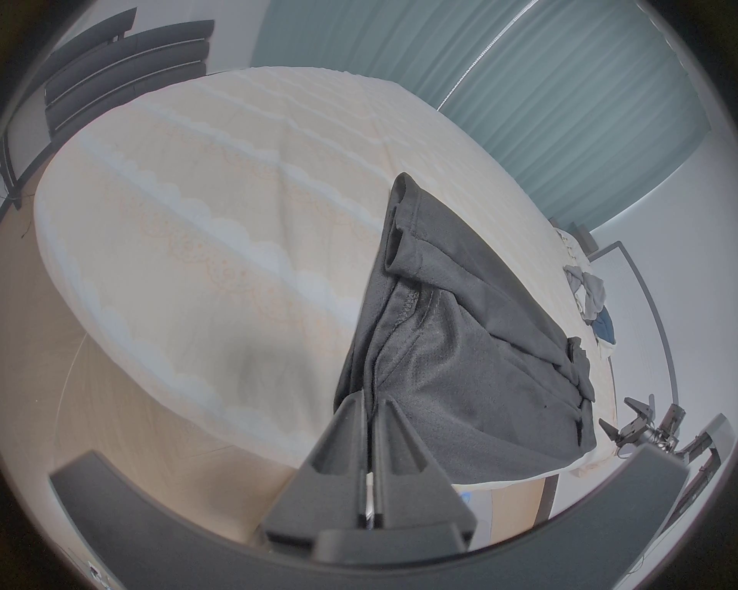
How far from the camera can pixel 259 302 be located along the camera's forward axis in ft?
0.29

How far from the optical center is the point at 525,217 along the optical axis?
51.6 centimetres

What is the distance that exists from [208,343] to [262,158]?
0.448 ft

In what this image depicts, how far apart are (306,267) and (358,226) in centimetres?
5.5

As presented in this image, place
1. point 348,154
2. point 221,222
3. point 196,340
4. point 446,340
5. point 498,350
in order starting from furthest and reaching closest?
1. point 348,154
2. point 498,350
3. point 446,340
4. point 221,222
5. point 196,340

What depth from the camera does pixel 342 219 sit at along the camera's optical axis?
13.5 cm

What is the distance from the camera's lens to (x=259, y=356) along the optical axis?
0.08m

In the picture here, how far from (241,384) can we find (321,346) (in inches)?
1.62

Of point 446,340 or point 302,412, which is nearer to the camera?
point 302,412

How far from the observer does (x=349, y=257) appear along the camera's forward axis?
0.408ft

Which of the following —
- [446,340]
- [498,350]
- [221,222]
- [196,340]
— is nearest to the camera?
[196,340]

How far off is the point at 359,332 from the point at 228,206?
107mm

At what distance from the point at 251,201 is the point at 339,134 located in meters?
0.15

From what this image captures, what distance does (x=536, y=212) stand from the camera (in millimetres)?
820

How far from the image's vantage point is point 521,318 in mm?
170

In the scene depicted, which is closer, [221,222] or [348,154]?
[221,222]

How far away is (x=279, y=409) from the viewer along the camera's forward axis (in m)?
0.08

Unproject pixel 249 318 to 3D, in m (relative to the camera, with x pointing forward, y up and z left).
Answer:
(0.084, -0.011, 0.054)

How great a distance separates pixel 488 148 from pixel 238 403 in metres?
1.79

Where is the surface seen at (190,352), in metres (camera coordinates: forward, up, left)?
(0.068, -0.025, 0.078)

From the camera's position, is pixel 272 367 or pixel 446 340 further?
pixel 446 340

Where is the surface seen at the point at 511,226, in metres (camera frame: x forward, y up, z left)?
(0.355, 0.147, -0.308)

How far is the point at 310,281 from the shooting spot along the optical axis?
0.343ft
